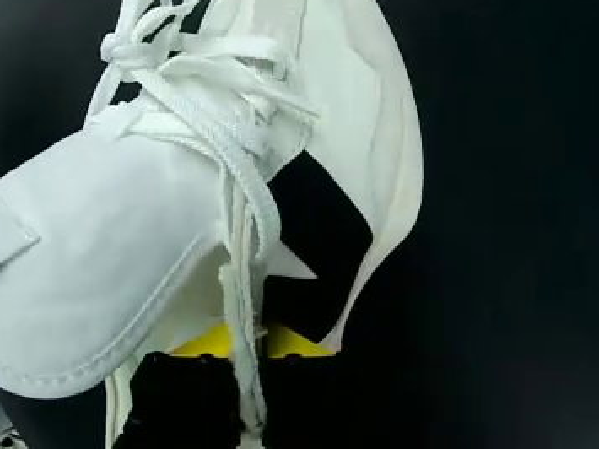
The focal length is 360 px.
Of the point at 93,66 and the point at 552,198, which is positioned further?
the point at 93,66

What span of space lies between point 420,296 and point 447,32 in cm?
23.0

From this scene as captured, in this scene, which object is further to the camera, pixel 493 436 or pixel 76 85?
pixel 76 85

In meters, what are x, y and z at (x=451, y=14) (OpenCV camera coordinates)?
(0.151, -0.191, 0.270)

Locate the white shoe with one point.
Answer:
[245, 146]

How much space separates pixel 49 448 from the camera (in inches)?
10.94

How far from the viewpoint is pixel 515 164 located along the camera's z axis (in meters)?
0.264

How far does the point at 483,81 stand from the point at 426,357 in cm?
23.7

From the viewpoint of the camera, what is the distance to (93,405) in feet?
0.904

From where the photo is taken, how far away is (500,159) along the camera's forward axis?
26.5 cm

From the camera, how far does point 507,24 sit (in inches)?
10.51

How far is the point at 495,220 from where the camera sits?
26.4 cm

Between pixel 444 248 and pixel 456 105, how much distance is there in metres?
0.119

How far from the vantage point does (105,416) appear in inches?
10.82

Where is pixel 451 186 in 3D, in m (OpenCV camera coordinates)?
(0.123, -0.028, 0.267)

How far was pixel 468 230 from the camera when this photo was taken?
0.265 metres

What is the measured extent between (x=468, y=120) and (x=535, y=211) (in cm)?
10.0
